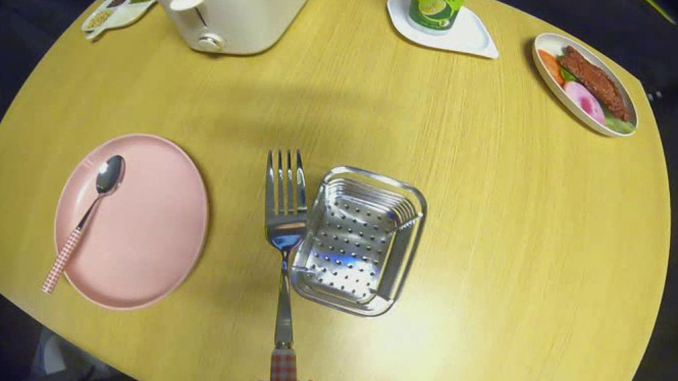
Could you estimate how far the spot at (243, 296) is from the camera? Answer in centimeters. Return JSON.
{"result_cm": 29.3}

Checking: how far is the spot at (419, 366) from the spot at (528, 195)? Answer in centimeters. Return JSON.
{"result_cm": 23.1}

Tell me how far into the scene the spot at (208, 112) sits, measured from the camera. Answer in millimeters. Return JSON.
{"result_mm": 356}

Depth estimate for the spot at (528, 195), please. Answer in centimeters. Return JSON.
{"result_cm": 32.2}

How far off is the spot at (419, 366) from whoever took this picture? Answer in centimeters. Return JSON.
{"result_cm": 26.9}

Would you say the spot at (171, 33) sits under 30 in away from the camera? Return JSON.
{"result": true}

